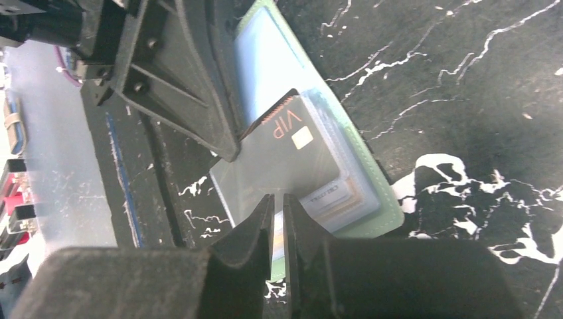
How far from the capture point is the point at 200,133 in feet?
0.591

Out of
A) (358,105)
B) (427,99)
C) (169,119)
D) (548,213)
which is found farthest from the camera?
(169,119)

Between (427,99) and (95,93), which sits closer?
(427,99)

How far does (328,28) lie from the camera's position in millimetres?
162

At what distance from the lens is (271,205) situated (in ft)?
0.468

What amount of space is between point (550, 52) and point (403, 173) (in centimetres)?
7.1

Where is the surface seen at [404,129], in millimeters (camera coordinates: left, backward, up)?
(-60, -140, 16)

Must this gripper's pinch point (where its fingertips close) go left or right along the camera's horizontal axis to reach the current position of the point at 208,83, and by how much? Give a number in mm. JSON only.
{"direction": "left", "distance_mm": 40}

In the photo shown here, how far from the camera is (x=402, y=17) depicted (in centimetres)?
13.8

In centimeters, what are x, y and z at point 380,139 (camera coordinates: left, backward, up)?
(-5.1, -14.8, 1.2)

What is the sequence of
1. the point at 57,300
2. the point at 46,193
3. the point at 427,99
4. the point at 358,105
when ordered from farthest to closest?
the point at 46,193, the point at 358,105, the point at 427,99, the point at 57,300

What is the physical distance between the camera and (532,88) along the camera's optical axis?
0.111 m

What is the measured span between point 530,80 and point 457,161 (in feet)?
0.132

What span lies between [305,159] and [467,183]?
76mm

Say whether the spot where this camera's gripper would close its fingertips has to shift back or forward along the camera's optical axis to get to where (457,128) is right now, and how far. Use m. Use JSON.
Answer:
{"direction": "back", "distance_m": 0.023}

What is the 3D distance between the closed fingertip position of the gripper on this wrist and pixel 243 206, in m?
0.040

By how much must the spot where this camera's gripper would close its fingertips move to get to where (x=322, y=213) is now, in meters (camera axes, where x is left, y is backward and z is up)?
(-0.023, -0.001, -0.008)

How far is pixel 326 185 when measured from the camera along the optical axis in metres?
0.147

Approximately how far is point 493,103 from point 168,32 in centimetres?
16.5

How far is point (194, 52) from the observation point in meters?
0.154

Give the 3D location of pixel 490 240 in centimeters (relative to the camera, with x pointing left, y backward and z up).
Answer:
(-8.9, -12.1, -3.3)

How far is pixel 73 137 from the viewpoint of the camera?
1.415 ft

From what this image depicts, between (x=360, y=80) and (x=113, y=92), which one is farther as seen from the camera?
(x=113, y=92)

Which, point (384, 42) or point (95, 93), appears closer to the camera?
point (384, 42)

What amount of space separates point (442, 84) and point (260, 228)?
4.07 inches

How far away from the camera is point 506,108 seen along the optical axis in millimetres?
116

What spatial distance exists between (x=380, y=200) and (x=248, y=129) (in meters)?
0.087
